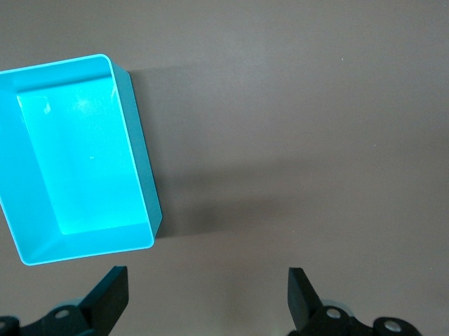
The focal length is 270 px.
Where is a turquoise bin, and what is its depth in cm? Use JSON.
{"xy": [78, 196], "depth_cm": 55.2}
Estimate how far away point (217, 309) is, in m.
0.613
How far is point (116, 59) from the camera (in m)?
0.494
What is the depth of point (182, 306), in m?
0.612
